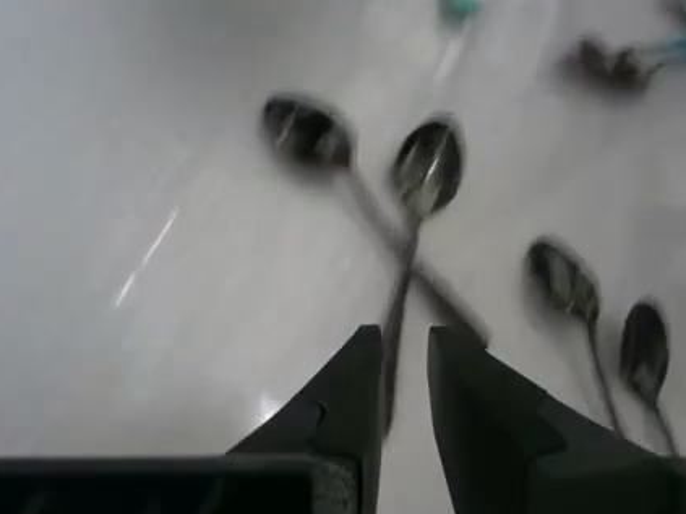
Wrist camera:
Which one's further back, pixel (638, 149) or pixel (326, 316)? pixel (638, 149)
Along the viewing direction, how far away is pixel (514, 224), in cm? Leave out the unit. 29.9
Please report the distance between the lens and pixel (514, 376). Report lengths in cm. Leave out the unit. 7.9
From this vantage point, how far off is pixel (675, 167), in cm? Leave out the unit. 36.7
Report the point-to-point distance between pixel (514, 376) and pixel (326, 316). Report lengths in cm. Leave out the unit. 16.8
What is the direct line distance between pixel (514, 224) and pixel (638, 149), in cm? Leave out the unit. 13.6
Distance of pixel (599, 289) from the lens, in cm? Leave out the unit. 30.4
